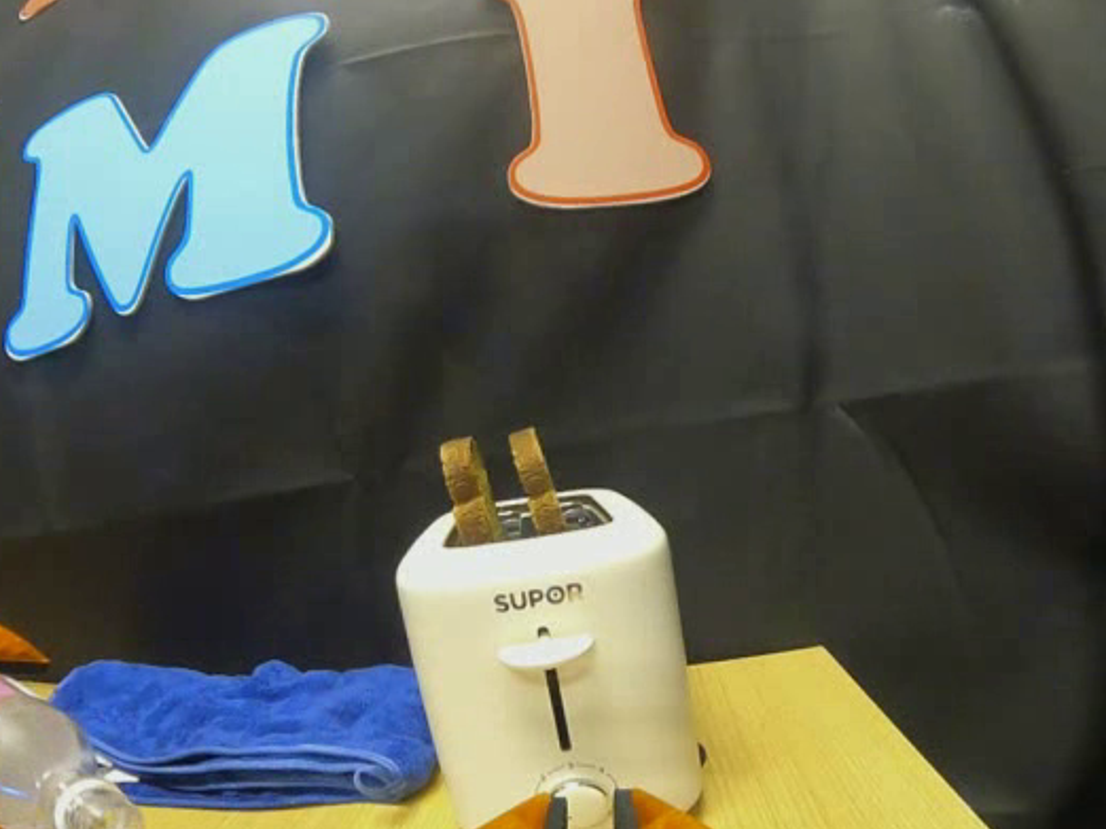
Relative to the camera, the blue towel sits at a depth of 371 mm.
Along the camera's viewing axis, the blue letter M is 436 mm out.
